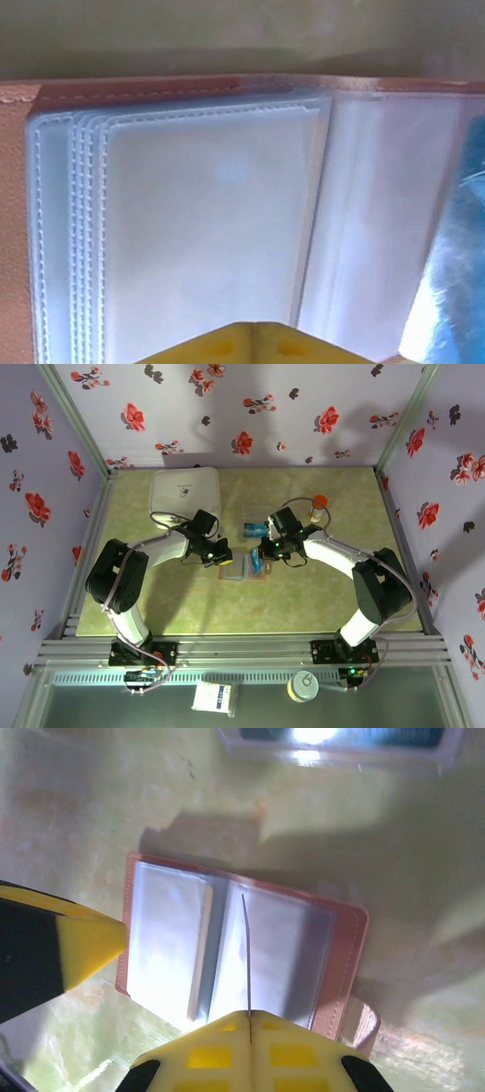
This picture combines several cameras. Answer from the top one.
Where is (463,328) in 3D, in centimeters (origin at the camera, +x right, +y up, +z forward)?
(6.6, -4.4, 15.4)

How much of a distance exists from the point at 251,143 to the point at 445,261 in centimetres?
8.0

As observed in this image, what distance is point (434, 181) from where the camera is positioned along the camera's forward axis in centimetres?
16.2

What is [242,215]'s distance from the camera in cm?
11.4

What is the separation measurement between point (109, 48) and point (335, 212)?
0.237 ft

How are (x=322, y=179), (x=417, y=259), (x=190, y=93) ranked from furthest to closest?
(x=417, y=259), (x=322, y=179), (x=190, y=93)

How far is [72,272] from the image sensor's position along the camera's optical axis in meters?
0.098

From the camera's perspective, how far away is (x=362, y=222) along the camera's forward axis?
0.146 m

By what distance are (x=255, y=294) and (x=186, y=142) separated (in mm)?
47

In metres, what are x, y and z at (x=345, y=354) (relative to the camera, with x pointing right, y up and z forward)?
(0.016, -0.026, 0.078)

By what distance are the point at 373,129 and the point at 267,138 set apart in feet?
0.125

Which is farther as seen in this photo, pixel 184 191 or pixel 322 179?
pixel 322 179

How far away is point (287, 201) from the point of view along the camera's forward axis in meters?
0.121

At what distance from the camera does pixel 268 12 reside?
0.379 ft

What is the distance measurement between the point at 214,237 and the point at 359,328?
0.254 ft

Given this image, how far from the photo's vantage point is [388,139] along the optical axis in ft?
0.457

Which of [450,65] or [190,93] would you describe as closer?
[190,93]

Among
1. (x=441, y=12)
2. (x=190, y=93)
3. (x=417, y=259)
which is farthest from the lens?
(x=417, y=259)

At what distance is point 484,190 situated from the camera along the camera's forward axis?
0.469 feet

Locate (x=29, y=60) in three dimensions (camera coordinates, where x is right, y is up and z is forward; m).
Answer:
(-0.038, 0.022, 0.090)

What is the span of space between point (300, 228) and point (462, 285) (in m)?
0.059

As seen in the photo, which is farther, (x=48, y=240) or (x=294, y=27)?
(x=294, y=27)

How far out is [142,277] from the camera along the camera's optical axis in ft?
0.346
